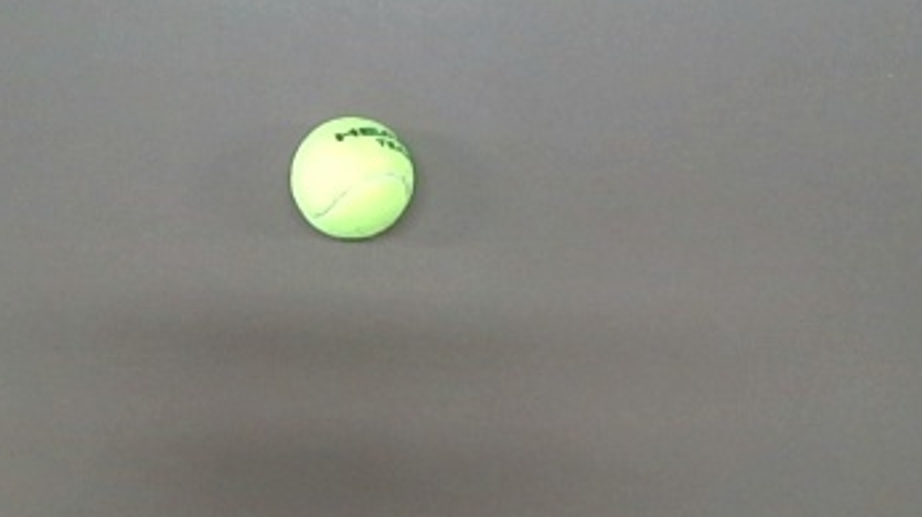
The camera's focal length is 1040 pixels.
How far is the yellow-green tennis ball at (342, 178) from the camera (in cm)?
55.0
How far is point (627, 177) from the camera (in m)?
0.595
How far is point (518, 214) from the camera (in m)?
0.599
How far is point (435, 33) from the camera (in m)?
0.581
